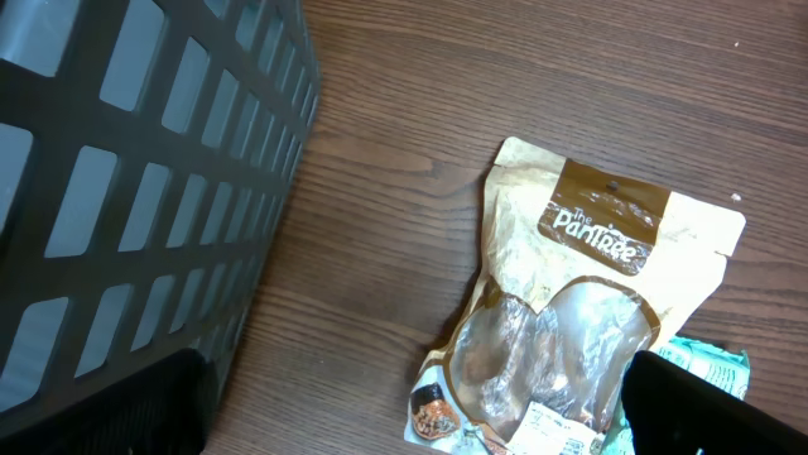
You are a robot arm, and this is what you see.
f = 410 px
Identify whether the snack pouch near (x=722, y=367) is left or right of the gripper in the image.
Right.

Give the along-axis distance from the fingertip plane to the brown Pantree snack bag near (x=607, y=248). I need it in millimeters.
Approx. 159 millimeters.

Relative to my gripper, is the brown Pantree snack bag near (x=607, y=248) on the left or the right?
Right.

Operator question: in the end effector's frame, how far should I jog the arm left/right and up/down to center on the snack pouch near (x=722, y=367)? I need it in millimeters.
206 millimeters to the right and 124 millimeters down.

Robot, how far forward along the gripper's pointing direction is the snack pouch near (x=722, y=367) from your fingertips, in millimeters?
Approx. 126 millimeters.

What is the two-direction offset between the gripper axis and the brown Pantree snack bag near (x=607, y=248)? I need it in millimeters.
130 millimeters to the right and 54 millimeters down.

